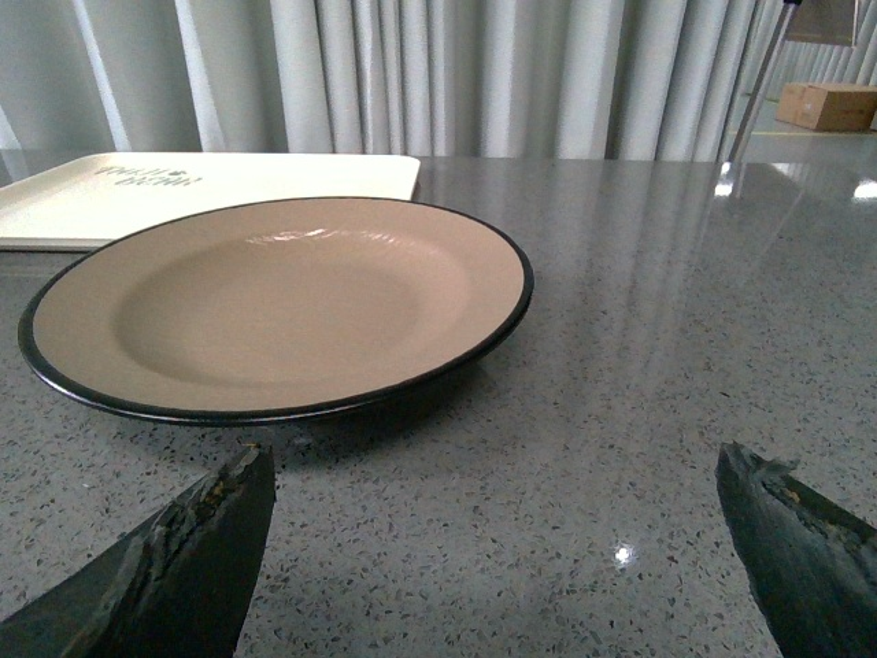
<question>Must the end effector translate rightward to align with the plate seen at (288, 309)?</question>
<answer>No.</answer>
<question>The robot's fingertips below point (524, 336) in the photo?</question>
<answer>Yes.</answer>
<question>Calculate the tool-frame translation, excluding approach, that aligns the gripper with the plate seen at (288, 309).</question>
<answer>Left 9 cm and down 7 cm.</answer>
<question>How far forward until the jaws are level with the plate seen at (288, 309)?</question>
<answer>Approximately 19 cm.</answer>
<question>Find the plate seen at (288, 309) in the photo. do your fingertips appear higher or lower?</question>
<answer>Lower.</answer>
